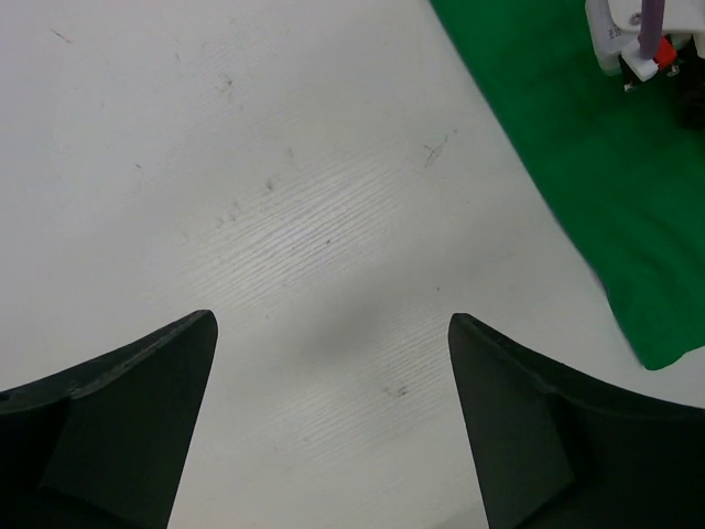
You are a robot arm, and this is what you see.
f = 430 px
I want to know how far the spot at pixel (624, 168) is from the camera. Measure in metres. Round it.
approximately 0.33 m

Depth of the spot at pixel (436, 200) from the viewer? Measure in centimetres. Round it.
approximately 34 cm

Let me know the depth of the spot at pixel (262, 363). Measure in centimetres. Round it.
approximately 34 cm

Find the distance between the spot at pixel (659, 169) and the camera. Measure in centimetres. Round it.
approximately 33 cm

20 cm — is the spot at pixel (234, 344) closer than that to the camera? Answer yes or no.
no

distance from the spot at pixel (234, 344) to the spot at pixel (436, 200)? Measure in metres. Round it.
approximately 0.19 m

